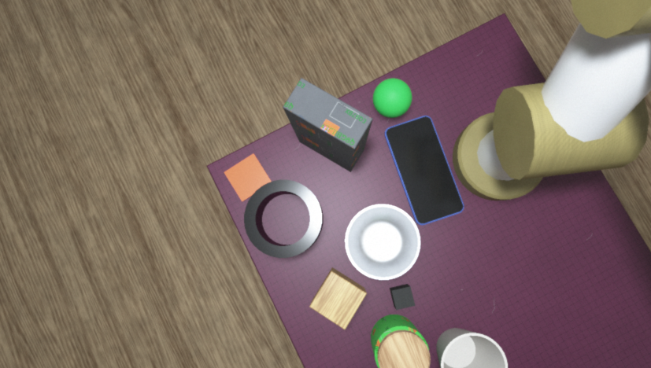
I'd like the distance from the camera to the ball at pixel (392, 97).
56.7 cm

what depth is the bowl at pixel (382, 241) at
59.6 cm

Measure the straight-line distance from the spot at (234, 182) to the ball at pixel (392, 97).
26.3 cm

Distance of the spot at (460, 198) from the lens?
59.4 cm

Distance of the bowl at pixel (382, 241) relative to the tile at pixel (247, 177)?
22.4 cm

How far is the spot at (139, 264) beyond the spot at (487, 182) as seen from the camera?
69.6 cm

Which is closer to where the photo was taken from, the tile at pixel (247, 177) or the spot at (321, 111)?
The spot at (321, 111)

